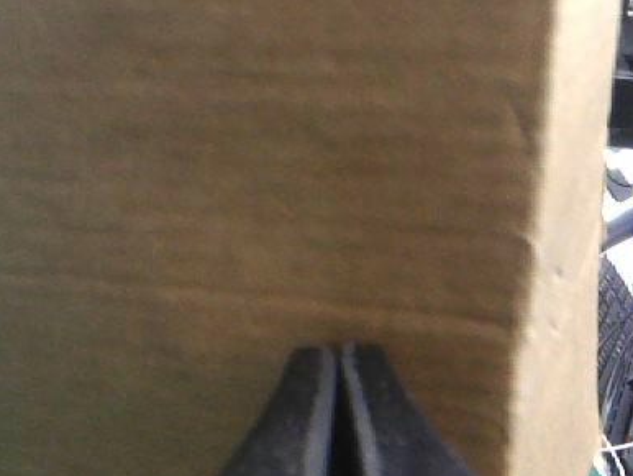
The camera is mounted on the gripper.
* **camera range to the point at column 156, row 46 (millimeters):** 114
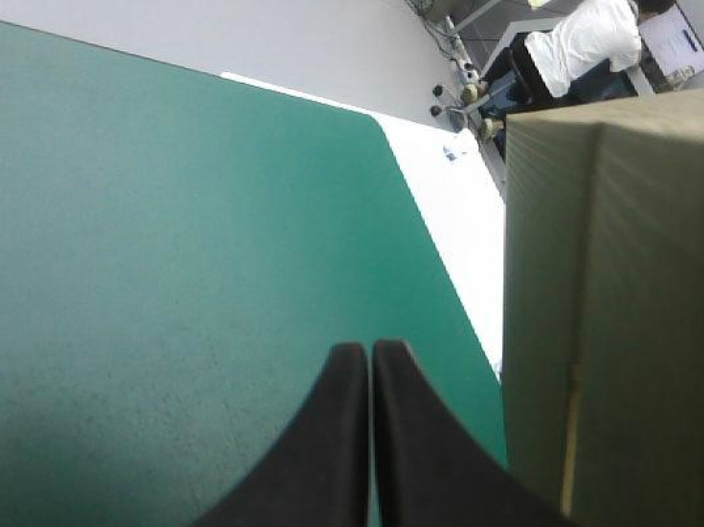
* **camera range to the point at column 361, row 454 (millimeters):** 93
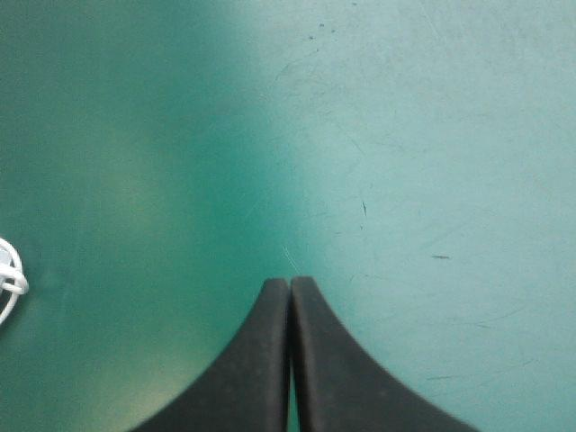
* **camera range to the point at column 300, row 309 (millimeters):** 97
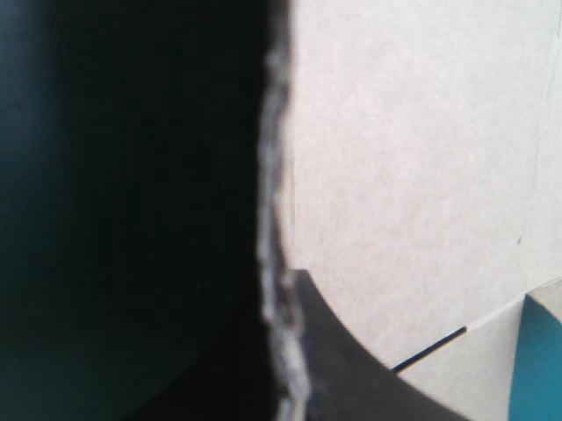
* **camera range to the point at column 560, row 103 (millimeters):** 239
